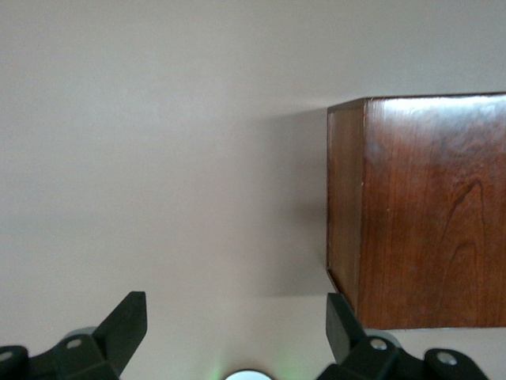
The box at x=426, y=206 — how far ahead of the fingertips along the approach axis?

26.7 cm.

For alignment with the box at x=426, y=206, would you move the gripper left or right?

Right.

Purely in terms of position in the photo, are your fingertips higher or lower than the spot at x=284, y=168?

Lower.

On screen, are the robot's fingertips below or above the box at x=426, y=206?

Below.

